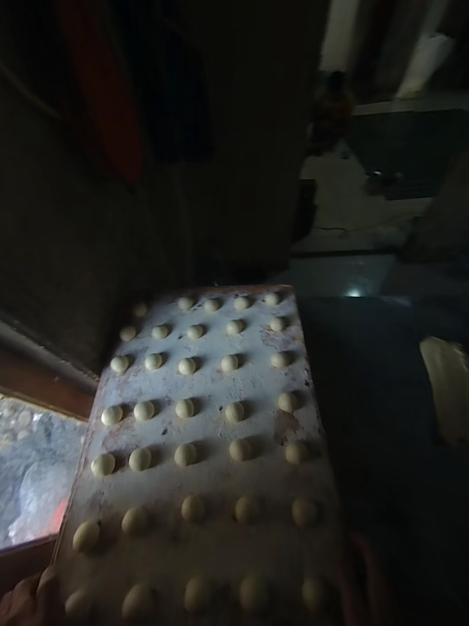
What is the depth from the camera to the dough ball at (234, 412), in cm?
45.9
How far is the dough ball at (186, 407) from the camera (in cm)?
46.4
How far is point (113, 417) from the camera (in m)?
0.452
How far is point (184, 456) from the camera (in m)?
0.409
